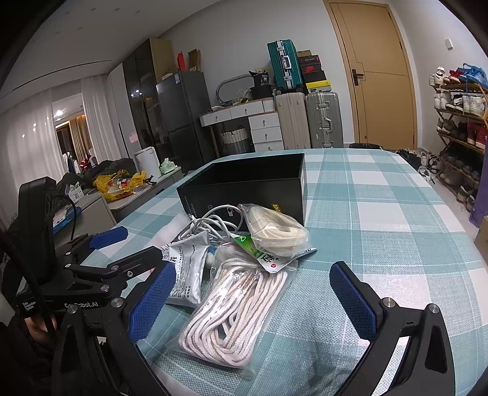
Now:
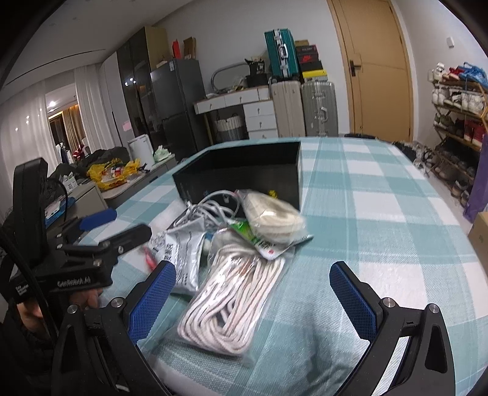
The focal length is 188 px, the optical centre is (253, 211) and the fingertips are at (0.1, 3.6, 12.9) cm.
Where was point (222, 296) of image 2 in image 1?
[224, 309]
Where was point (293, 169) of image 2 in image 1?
[296, 182]
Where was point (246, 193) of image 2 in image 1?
[249, 207]
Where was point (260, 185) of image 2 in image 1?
[263, 198]
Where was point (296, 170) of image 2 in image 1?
[299, 182]
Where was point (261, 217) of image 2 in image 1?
[264, 231]
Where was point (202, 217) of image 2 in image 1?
[205, 231]
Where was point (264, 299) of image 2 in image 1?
[266, 312]
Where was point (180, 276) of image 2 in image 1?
[183, 289]
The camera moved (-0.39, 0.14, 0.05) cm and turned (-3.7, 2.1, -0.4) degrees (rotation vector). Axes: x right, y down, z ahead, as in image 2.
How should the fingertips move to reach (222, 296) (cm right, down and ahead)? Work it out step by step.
Match in image 1: (224, 309)
Lens distortion: too large to triangulate
Depth by eye: about 12.7 cm
Right of the camera: about -2.2 cm
Down from the camera: about 6.3 cm
From the fingertips = (right, down, depth) - fingertips = (-2.2, 6.3, 12.7) - (0.1, 3.6, 12.9) = (-2.3, 2.7, -0.2) cm
Is that point where the fingertips would close? no
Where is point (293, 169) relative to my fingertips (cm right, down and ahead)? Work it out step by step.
Match in image 1: (296, 182)
Lens distortion: small
With the camera's turn undone = (296, 182) rotated by (3.7, -2.1, 0.4) degrees = (290, 170)
Disparity in x = 290 - 293 = -3 px, too small to triangulate
Depth by eye: about 19.5 cm
Right of the camera: about 4.3 cm
Down from the camera: about -4.5 cm
From the fingertips = (right, down, depth) - fingertips = (4.3, -4.5, 19.5) - (0.1, 3.6, 12.9) = (4.2, -8.1, 6.6) cm
Is that point where the fingertips would close? no
